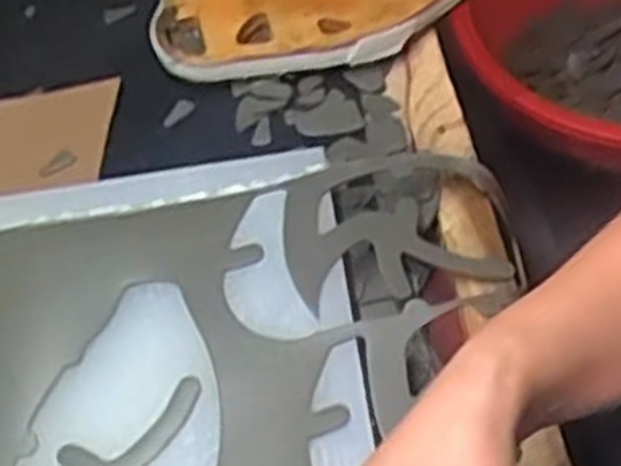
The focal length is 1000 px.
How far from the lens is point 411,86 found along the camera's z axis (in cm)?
67.4

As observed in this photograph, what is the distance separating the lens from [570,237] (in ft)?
3.431

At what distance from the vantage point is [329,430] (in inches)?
18.94

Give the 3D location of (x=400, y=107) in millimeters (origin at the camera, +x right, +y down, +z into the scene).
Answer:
(60, -82, 667)

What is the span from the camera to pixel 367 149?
2.117 feet

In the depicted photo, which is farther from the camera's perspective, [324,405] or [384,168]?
[384,168]

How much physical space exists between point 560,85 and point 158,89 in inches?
21.35

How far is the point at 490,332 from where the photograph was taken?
0.382 m

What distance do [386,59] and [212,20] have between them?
0.391 feet

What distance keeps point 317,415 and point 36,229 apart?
0.196 m

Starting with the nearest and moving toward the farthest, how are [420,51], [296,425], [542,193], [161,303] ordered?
[296,425]
[161,303]
[420,51]
[542,193]

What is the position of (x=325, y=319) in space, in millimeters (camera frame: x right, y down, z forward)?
(8, 45, 520)

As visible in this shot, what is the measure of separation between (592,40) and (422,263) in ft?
2.067

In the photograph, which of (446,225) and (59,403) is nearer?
(59,403)

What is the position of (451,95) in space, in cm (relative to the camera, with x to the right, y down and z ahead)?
(9.2, -8.8, 65.1)

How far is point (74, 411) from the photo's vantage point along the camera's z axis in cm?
49.8

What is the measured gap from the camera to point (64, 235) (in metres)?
0.564

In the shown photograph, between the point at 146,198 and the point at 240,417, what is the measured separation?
0.150m

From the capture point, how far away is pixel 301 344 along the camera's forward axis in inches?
20.22

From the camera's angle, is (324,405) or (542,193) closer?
(324,405)

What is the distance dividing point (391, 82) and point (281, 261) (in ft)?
0.632

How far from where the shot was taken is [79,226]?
1.853ft

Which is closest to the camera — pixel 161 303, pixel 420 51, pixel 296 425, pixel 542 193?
pixel 296 425
